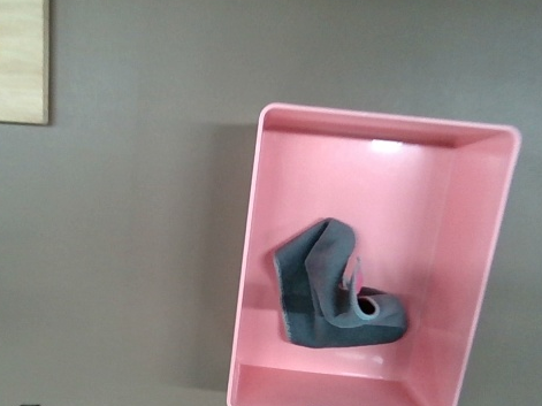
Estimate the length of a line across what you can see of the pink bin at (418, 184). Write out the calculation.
True span ≈ 25.8 cm
Edge pixels: (244, 255), (485, 283)
Apparent span = √((485 − 244)² + (283 − 255)²) = 243 px
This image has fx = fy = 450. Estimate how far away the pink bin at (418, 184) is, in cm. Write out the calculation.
Depth = focal length × true span / apparent span = 450 × 25.8 / 243 = 47.8 cm
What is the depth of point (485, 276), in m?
0.438
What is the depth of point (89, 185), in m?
0.537
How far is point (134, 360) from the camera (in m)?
0.582
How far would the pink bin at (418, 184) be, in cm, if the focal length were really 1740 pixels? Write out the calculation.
Depth = focal length × true span / apparent span = 1740 × 25.8 / 243 = 184.7 cm
